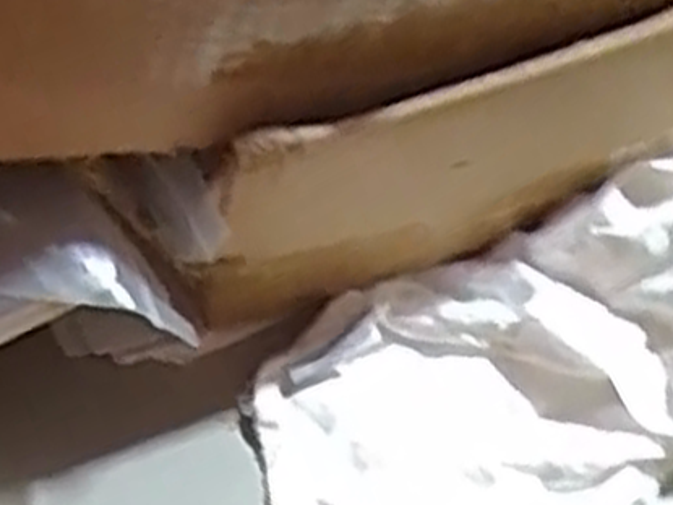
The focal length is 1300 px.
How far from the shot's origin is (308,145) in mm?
356

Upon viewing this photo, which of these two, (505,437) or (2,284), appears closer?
(2,284)

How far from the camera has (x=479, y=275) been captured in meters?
0.468

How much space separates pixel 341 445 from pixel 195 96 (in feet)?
0.461

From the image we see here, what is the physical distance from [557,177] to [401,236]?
5.9cm

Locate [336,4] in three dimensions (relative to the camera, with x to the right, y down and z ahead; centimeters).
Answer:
(0.0, -6.4, 33.7)

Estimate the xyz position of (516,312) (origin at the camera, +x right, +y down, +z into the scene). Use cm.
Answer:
(6.2, 2.1, 44.5)

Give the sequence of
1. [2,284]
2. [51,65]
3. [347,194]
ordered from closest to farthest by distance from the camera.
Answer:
[51,65] < [2,284] < [347,194]

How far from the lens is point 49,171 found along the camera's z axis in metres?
0.362

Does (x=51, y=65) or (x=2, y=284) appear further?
(x=2, y=284)

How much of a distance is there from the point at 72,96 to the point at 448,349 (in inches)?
6.93

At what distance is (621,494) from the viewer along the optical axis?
42.2 centimetres

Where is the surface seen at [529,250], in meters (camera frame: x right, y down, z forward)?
(0.070, -0.001, 0.466)

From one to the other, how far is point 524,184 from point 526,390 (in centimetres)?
7.1

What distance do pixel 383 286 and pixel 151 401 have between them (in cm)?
9.4

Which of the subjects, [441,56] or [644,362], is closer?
[441,56]

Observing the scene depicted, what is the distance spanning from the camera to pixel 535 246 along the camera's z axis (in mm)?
466

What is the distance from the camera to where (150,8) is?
0.314m

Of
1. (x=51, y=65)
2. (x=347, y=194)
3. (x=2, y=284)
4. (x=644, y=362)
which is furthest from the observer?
(x=644, y=362)

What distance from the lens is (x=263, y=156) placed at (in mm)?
354

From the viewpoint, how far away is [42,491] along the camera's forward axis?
42.2cm

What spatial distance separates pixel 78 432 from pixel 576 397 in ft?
0.583

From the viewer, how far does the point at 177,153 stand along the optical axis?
0.367 metres
